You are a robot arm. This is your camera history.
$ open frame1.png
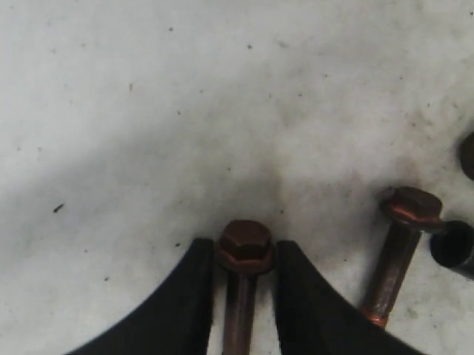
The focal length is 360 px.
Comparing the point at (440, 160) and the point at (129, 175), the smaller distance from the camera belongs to the point at (129, 175).
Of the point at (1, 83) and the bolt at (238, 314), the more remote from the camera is the bolt at (238, 314).
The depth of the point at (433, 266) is 14.3 cm.
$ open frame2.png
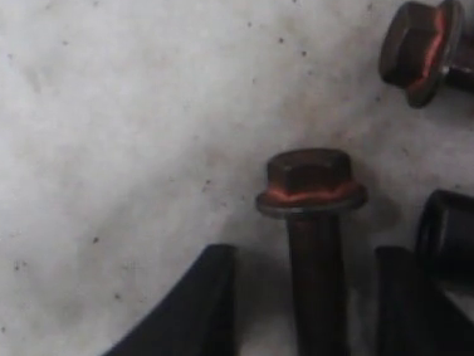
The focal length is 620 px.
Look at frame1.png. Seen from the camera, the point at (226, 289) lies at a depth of 12.3 cm.
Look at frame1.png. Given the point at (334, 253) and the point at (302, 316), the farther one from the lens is the point at (334, 253).
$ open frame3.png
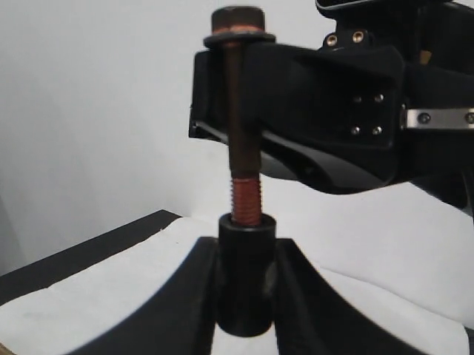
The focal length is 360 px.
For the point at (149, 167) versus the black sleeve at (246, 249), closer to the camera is the black sleeve at (246, 249).
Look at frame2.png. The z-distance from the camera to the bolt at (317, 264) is 11.2 cm.
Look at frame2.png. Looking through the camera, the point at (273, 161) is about 11.3 cm away.
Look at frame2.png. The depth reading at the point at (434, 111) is 11.7 cm.
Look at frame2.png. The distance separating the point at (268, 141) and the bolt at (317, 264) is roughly 2.6 cm.
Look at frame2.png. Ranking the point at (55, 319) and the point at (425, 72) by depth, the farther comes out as the point at (55, 319).
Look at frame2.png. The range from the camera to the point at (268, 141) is 12.1 cm.
